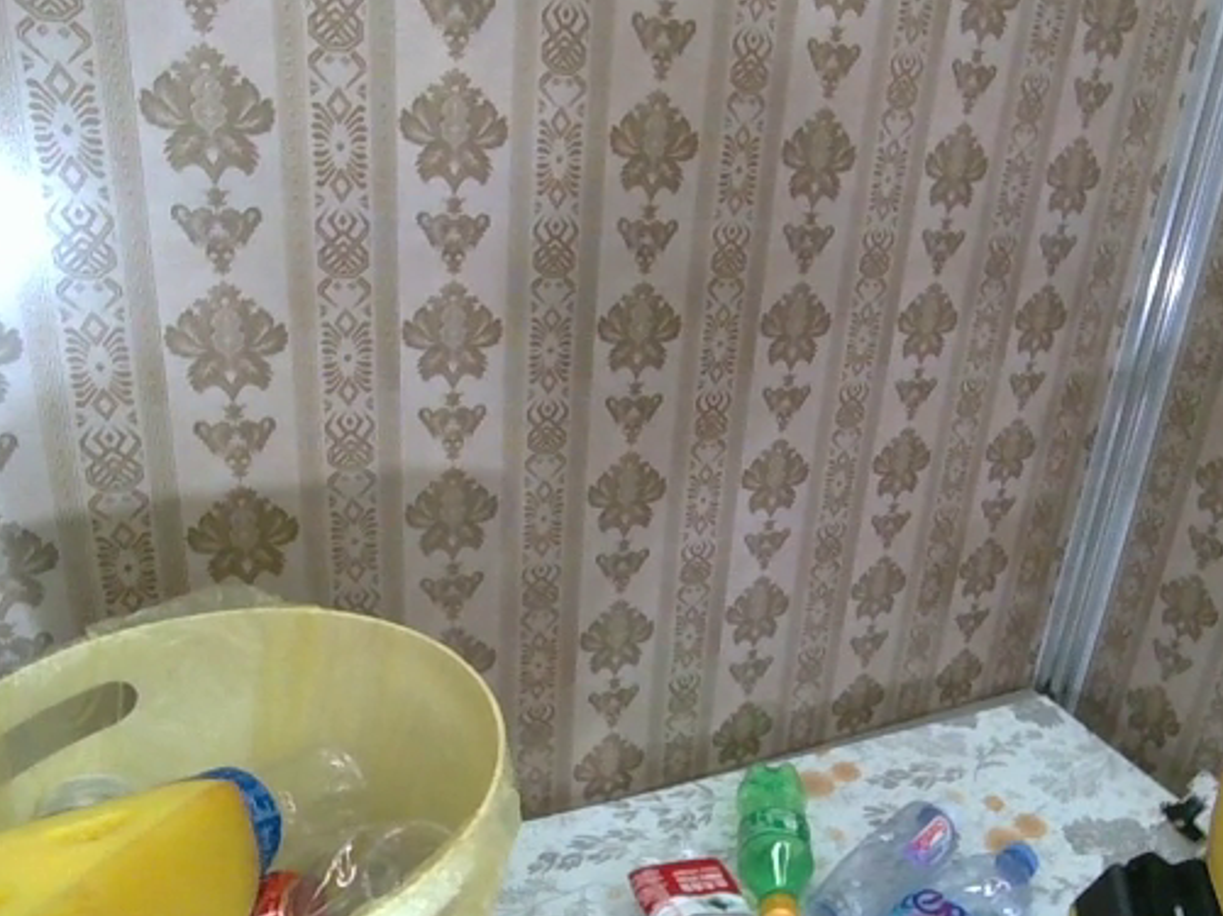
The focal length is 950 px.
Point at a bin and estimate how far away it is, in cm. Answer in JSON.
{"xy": [157, 702], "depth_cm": 53.5}
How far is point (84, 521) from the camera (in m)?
0.59
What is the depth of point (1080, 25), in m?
0.81
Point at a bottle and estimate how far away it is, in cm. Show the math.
Position in the image: (772, 799)
Endpoints: (738, 851), (809, 851)
Apparent size = 809 - 738 = 71 px
Actual size ~ 5.7 cm
Depth = focal length * actual size / apparent size = 950 * 5.7 / 71 = 76.3 cm
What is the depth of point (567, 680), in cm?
81.5
